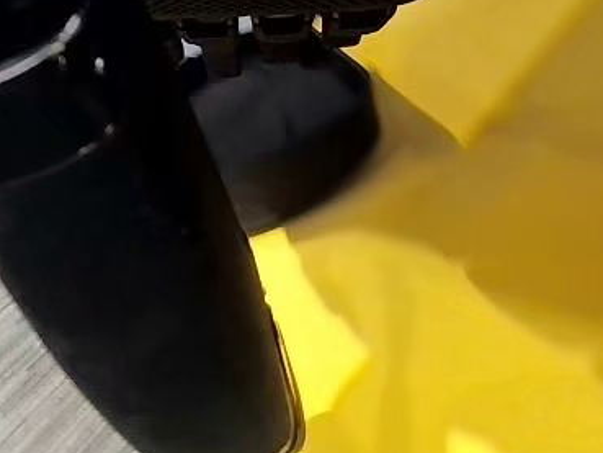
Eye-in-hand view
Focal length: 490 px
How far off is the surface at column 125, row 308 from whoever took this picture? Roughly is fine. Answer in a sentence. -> The range from the camera to the surface at column 125, row 308 is 7 centimetres.
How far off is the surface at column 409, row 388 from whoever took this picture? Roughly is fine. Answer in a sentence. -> The range from the camera to the surface at column 409, row 388 is 18 centimetres.
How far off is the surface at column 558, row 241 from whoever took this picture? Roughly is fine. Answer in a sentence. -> The range from the camera to the surface at column 558, row 241 is 20 centimetres.
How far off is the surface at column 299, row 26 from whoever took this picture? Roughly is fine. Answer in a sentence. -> The range from the camera to the surface at column 299, row 26 is 13 centimetres.
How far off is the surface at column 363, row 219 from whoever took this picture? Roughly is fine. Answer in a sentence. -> The range from the camera to the surface at column 363, row 219 is 24 centimetres.
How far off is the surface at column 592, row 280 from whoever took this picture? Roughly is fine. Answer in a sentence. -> The range from the camera to the surface at column 592, row 280 is 18 centimetres.
